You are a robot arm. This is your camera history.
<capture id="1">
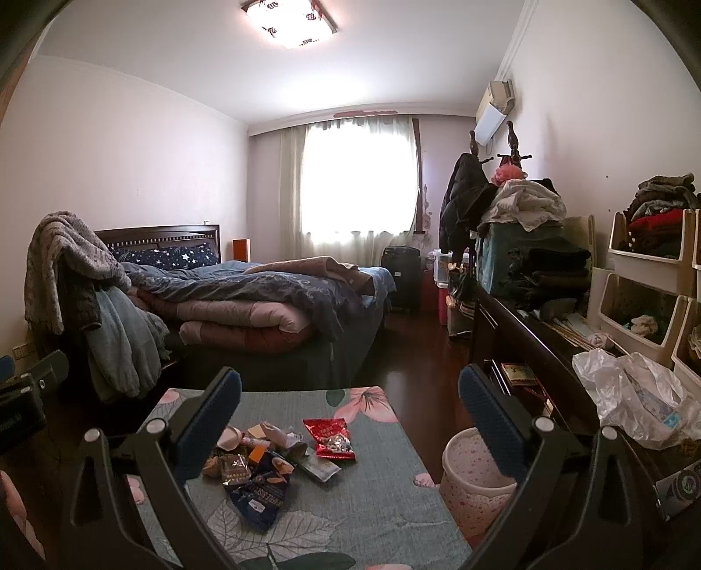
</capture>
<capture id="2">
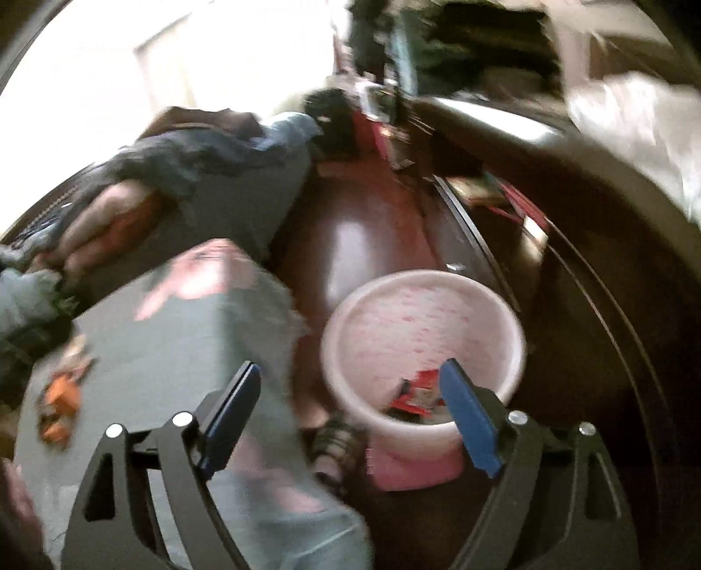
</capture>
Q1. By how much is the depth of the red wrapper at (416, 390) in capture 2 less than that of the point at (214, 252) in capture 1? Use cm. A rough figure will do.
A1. 244 cm

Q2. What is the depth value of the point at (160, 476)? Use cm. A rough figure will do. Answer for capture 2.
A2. ~12 cm

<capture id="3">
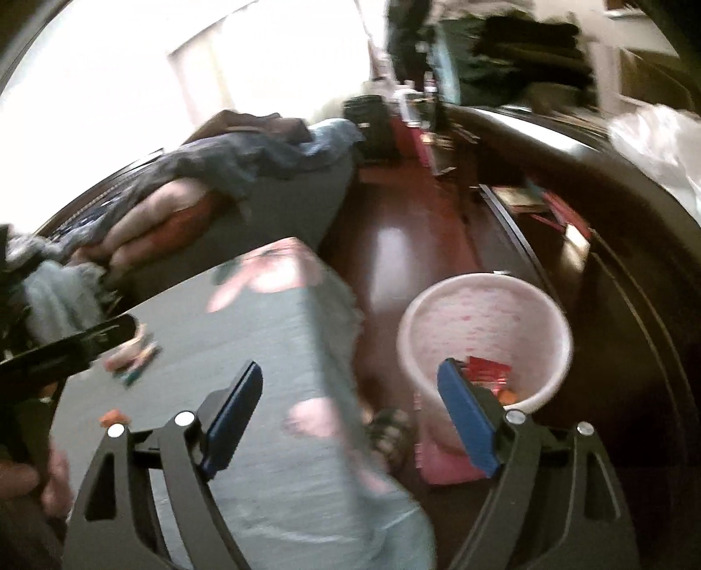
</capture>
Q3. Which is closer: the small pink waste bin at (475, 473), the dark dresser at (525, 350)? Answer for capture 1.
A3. The small pink waste bin

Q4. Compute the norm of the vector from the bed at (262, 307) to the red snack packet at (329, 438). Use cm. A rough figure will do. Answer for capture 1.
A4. ~50 cm

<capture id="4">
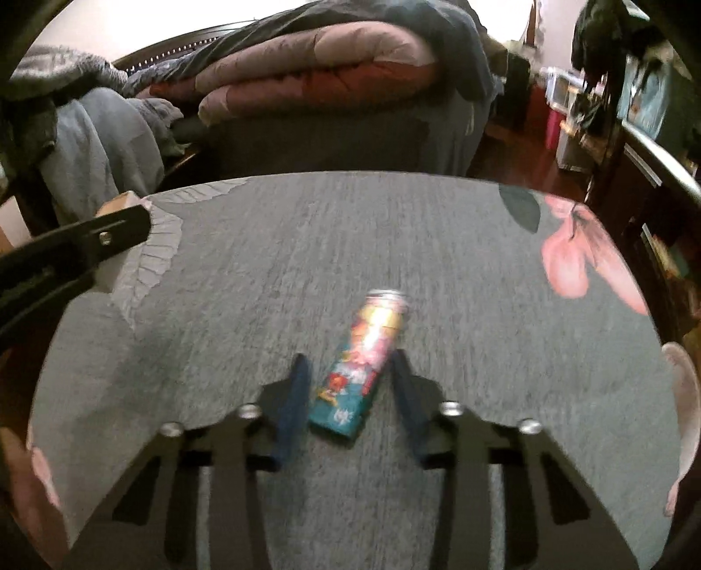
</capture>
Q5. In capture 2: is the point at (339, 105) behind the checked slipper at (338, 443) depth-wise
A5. Yes

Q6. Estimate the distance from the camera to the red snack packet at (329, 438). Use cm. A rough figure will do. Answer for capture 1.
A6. ~46 cm

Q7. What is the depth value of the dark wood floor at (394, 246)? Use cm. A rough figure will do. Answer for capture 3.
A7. ~136 cm

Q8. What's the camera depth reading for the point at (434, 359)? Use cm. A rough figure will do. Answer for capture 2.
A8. ~46 cm

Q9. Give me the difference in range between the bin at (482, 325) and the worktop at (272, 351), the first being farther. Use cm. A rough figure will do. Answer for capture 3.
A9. ~17 cm

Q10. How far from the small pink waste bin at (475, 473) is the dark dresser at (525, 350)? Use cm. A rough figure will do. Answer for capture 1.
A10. ~40 cm

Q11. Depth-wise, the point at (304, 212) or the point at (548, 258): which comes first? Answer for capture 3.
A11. The point at (548, 258)

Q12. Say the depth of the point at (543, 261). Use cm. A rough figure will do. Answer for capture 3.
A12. ~44 cm

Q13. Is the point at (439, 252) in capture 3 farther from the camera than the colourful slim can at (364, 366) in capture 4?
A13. Yes

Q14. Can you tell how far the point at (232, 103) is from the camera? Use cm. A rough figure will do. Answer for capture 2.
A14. ~229 cm

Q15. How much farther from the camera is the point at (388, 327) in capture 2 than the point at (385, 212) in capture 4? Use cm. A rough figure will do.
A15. 20 cm

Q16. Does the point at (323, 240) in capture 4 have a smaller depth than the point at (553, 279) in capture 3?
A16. Yes

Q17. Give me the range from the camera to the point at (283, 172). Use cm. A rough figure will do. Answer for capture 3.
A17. ~84 cm

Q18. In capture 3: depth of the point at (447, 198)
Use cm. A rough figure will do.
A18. ~165 cm

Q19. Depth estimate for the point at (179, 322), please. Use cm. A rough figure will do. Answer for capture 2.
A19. ~25 cm

